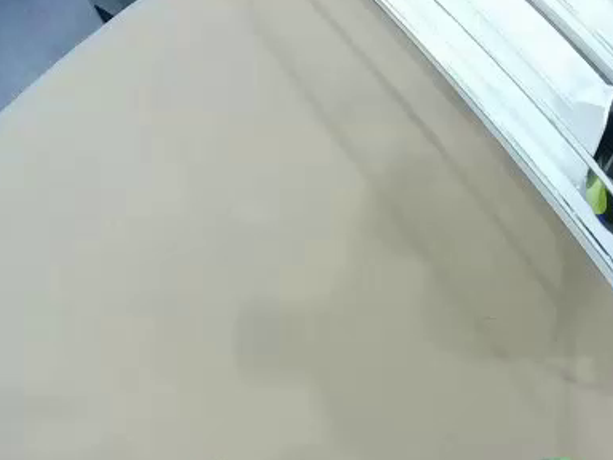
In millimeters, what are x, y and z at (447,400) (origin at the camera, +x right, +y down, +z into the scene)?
(63, 76, 244)

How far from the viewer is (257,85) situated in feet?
1.037

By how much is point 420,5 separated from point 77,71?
0.223m

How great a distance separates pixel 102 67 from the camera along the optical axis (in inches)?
13.83

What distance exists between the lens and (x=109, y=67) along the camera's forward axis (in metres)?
0.350

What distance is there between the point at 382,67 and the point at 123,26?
7.11 inches

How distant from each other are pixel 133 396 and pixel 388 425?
13.3cm

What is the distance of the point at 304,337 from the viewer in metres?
0.269

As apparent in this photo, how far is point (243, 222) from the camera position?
293 millimetres

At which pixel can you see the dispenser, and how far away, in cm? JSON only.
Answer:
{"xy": [510, 21], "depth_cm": 28.5}

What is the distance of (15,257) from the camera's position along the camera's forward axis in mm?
327

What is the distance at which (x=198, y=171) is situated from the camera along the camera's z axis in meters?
0.309

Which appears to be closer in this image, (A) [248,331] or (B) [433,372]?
(B) [433,372]

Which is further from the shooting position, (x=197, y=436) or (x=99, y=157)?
(x=99, y=157)

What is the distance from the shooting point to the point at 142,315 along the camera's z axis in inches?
11.53

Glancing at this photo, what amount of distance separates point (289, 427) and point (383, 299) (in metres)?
0.075

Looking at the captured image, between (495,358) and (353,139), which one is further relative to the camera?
(353,139)

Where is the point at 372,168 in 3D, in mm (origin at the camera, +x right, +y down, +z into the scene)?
(33, -31, 285)
